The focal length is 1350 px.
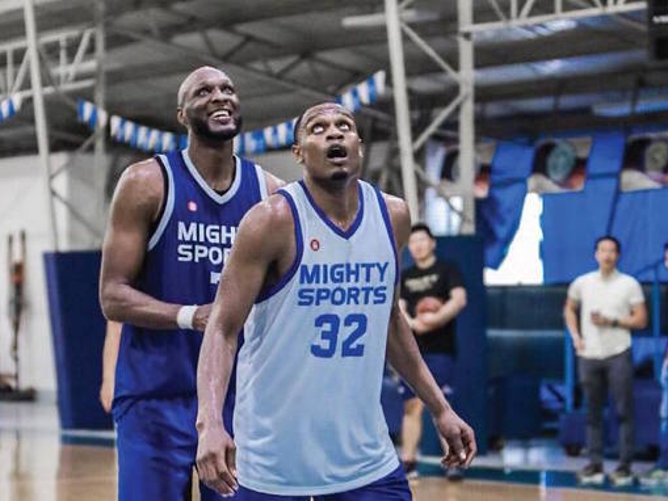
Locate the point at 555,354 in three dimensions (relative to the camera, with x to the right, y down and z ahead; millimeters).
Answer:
(2275, 1070, 13954)

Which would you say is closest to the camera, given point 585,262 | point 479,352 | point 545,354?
point 479,352

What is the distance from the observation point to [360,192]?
3.51 meters

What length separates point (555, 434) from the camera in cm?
1355

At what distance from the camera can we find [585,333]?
9.31m

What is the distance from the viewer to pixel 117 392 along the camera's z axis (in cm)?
395

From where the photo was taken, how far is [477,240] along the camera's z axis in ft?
35.2

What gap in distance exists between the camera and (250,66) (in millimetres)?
16575

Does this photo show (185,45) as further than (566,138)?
No

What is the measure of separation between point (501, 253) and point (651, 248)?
2.28 m

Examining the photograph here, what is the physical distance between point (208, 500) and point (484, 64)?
44.4ft

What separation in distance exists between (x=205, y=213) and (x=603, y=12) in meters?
6.86

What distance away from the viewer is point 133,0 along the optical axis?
1371 centimetres

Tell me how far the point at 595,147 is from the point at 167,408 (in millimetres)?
15668

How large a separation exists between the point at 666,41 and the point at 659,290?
4.64 metres

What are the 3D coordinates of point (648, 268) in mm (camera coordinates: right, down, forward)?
(4053, 228, 17534)

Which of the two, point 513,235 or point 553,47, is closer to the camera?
point 553,47

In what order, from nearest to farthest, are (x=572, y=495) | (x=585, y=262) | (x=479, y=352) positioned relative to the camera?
(x=572, y=495) < (x=479, y=352) < (x=585, y=262)

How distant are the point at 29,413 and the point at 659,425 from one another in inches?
336

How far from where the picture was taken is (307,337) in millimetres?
3359

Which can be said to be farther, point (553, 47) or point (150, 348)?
point (553, 47)

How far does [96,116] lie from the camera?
13.8 meters

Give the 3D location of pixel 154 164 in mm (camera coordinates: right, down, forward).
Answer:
(-525, -251, 3942)
